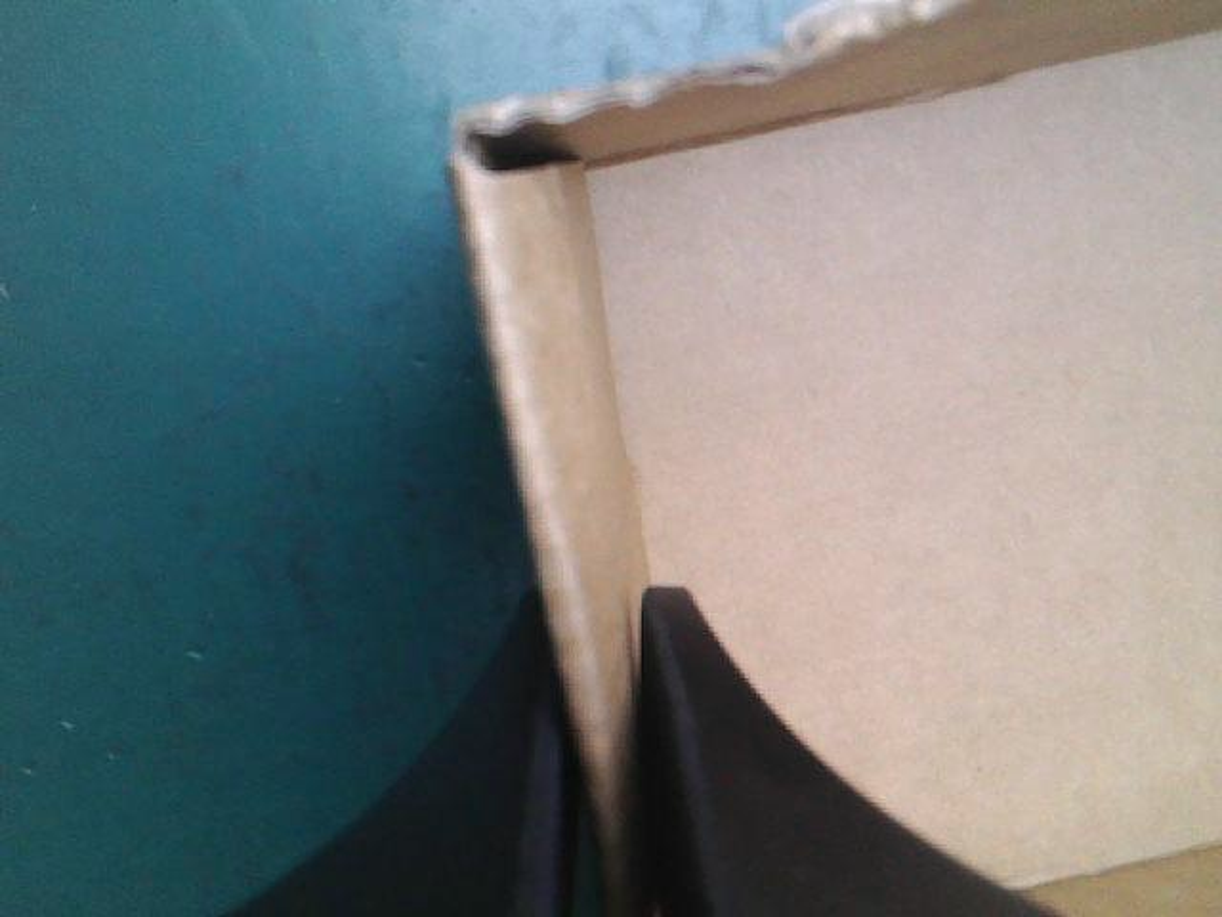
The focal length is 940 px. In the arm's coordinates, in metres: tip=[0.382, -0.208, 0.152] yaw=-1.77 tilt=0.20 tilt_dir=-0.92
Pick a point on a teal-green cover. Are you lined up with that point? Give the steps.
Teal-green cover: pixel (230, 419)
Going straight down, the gripper lands at: (562, 498)
Offset right in the image ≈ -0.062 m
Offset up in the image ≈ 0.019 m
Image right, in the arm's axes = (cos(yaw), sin(yaw)) = (cos(-1.77), sin(-1.77)) = (-0.198, -0.980)
Image up, in the arm's axes = (-sin(yaw), cos(yaw)) = (0.980, -0.198)
Move = offset right × image right + offset up × image up = -0.062 × (-0.198, -0.980) + 0.019 × (0.980, -0.198) = (0.031, 0.057) m
New position = tip + move = (0.382, -0.208) + (0.031, 0.057) = (0.413, -0.151) m
Length of the move = √(0.031² + 0.057²) = 0.065 m
Lined up (within 0.02 m)? 0.065 ≥ 0.02, so no
